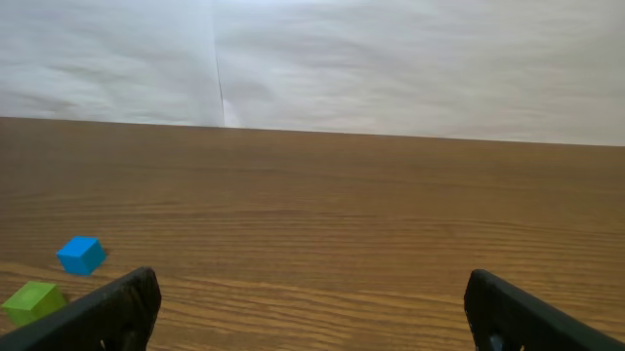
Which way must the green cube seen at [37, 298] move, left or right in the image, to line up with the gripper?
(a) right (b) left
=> (a)
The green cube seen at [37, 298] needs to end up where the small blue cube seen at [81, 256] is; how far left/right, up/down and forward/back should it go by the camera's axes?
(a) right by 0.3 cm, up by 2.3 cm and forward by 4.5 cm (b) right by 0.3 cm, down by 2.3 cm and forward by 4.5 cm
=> (a)
